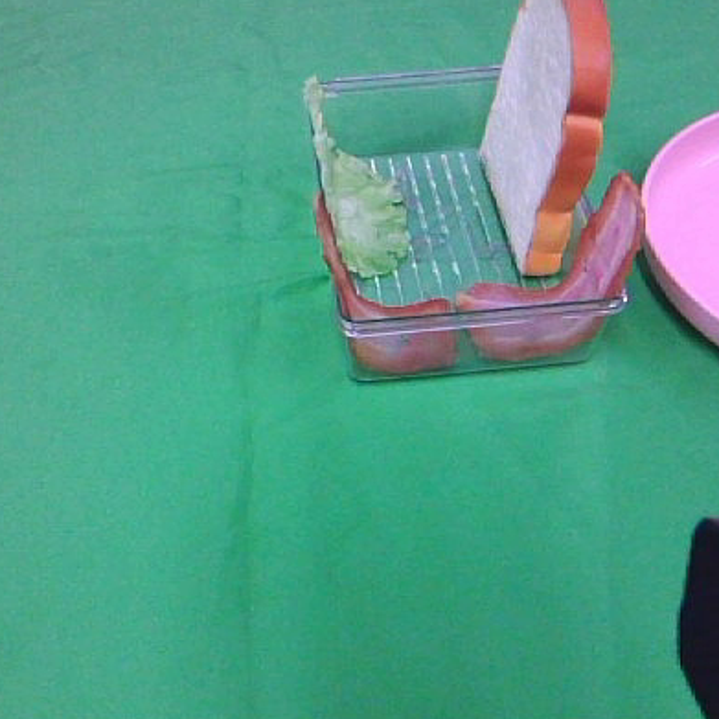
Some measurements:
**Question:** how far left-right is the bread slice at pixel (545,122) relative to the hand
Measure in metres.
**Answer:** right: 0.11

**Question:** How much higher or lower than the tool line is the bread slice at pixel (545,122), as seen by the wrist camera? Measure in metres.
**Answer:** up: 0.02

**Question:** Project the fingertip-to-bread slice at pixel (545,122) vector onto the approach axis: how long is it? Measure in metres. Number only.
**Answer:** 0.34

